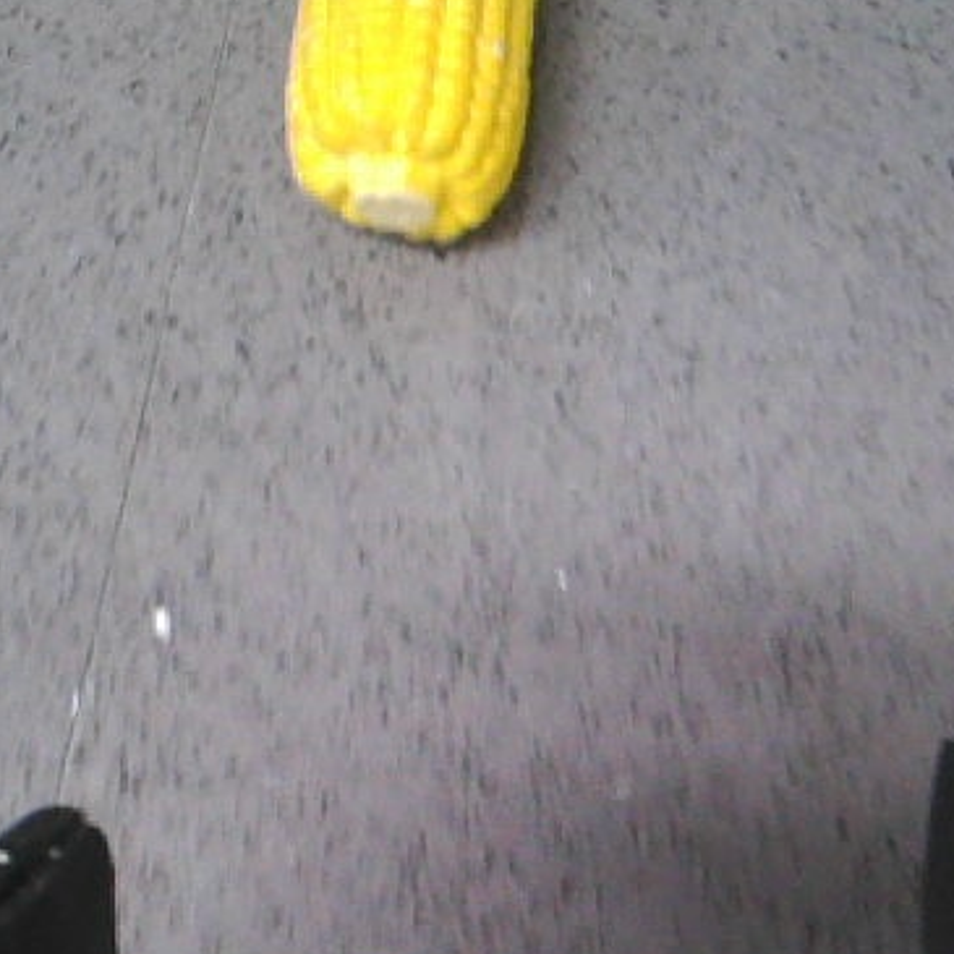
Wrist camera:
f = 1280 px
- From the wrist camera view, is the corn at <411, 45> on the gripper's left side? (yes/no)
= yes
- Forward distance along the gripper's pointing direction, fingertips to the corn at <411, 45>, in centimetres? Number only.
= 18.6
